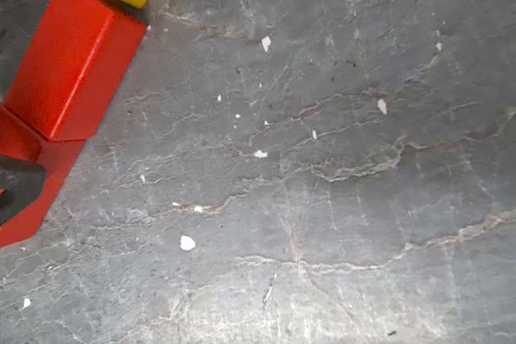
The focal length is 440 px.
**Looking at this picture, how long is the red block at (77, 59), in cm? Reply in plain English.**
It's about 5.9 cm long.

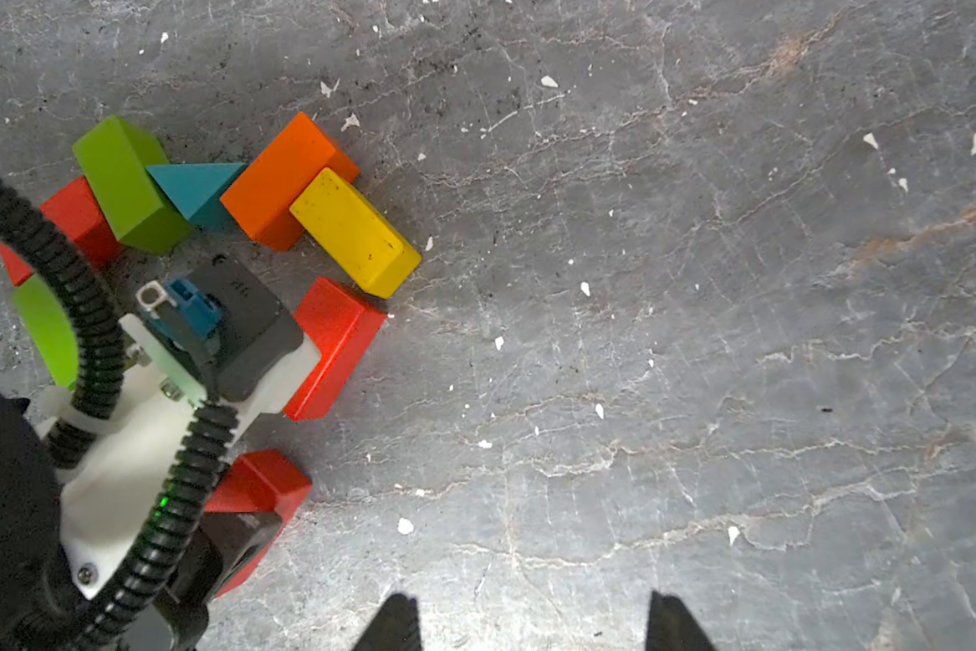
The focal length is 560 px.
**Looking at this picture, how long is the yellow block at (354, 233), in cm? Reply in plain English.**
It's about 6.4 cm long.

